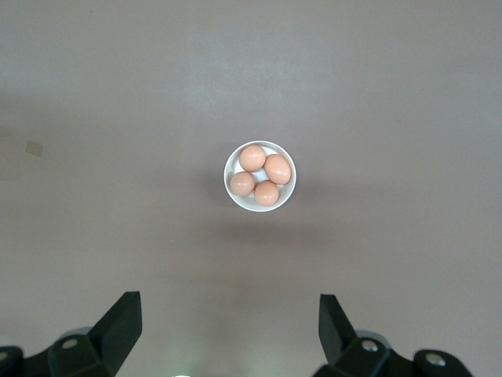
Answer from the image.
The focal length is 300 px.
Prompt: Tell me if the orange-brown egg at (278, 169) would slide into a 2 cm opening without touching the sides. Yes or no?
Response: No

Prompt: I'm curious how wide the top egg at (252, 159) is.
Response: Roughly 4 cm

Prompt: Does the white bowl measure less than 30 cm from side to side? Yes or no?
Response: Yes

